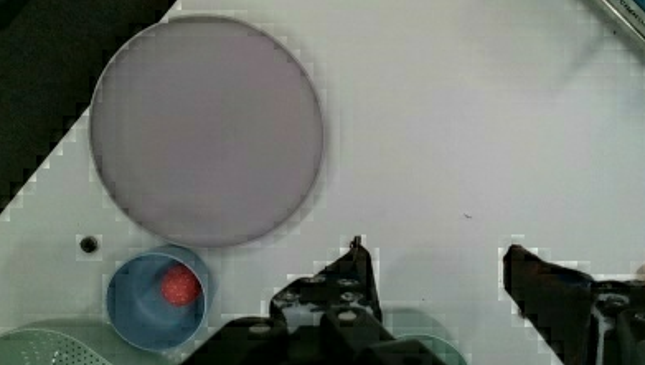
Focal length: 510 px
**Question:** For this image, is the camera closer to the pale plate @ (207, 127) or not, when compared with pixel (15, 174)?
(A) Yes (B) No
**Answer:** A

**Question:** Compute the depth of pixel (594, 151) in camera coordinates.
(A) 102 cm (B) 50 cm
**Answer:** B

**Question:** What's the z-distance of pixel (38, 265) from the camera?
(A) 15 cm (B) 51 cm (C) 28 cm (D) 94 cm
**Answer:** B

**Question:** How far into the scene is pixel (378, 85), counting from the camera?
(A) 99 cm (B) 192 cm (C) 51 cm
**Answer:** C

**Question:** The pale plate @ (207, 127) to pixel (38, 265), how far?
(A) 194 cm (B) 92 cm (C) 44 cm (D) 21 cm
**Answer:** D

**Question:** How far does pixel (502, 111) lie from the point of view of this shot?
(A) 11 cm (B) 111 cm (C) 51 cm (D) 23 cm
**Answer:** C

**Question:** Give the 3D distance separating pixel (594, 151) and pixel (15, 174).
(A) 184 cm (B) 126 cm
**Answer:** B

